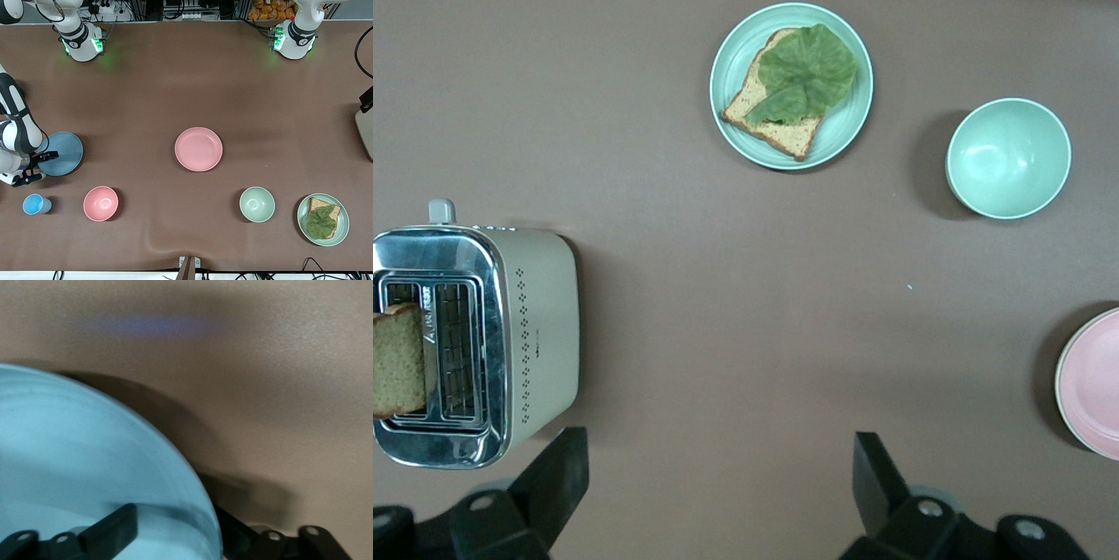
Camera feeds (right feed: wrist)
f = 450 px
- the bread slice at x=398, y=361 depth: 44cm
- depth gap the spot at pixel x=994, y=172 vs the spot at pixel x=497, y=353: 10cm
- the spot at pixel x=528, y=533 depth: 9cm
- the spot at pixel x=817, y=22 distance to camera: 55cm
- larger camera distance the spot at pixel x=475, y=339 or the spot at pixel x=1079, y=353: the spot at pixel x=1079, y=353
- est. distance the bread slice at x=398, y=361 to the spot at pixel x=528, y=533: 46cm
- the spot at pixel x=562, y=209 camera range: 61cm
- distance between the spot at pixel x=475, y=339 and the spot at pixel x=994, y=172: 61cm
